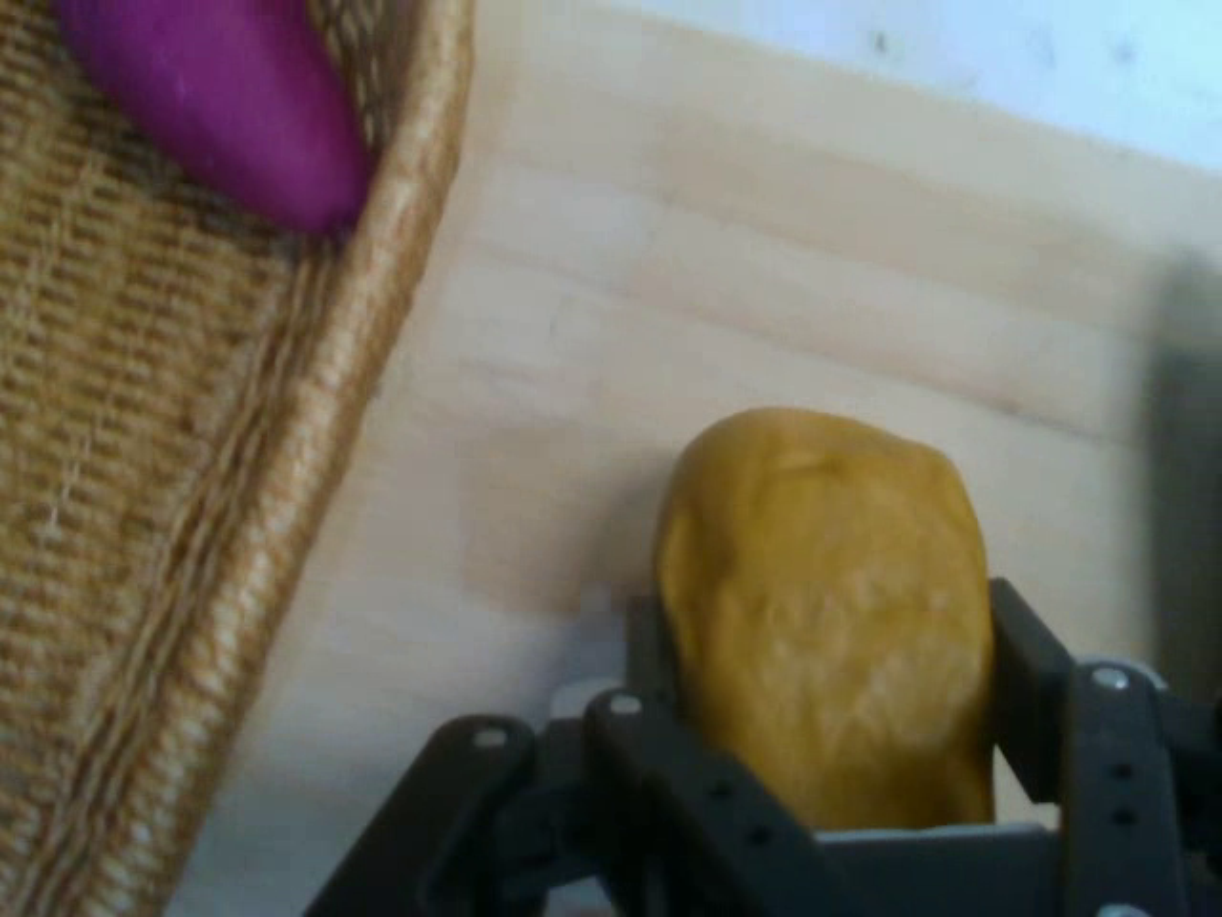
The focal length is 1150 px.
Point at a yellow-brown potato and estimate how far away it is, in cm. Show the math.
Position in the image: (821, 554)
Edge pixels: (669, 618), (990, 618)
Span in the image = 990 - 669 = 321 px
Physical span ~ 4.4 cm
Depth = focal length * physical span / span in the image = 1150 * 4.4 / 321 = 15.8 cm
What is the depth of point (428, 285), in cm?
25.2
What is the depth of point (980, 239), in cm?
25.8
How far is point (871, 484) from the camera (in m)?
0.168
